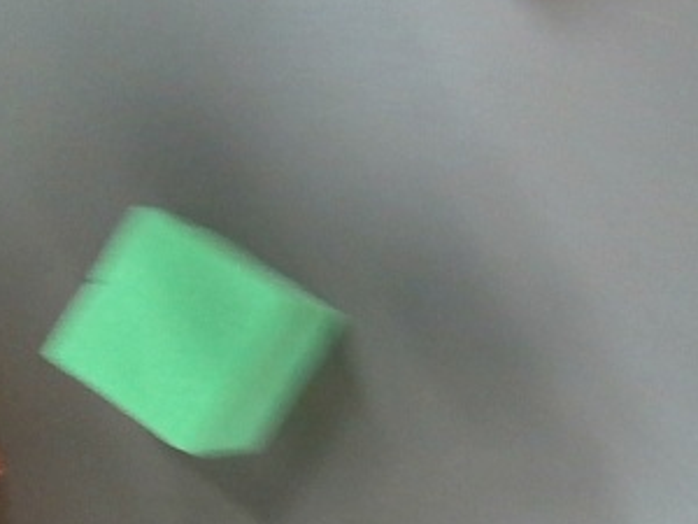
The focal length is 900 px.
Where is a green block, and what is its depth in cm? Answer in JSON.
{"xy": [194, 327], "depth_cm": 28.8}
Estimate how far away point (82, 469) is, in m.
0.354
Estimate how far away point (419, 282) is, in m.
0.338
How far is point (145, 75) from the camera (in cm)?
36.5
